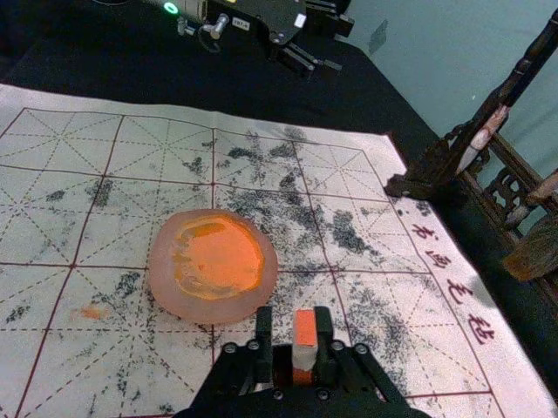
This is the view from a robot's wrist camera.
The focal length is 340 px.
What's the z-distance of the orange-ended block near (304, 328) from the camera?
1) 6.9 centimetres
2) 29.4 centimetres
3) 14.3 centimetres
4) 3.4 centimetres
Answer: 3)
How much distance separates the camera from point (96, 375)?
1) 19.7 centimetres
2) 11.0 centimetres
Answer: 1)
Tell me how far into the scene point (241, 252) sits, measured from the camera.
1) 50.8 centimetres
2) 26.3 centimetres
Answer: 2)
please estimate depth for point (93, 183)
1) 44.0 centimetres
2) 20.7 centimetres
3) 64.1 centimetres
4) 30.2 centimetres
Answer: 4)
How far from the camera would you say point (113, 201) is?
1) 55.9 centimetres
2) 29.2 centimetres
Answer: 2)
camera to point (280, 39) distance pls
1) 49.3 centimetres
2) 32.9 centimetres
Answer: 2)
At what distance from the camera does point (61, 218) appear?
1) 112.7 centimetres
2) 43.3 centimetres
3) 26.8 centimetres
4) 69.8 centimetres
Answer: 3)
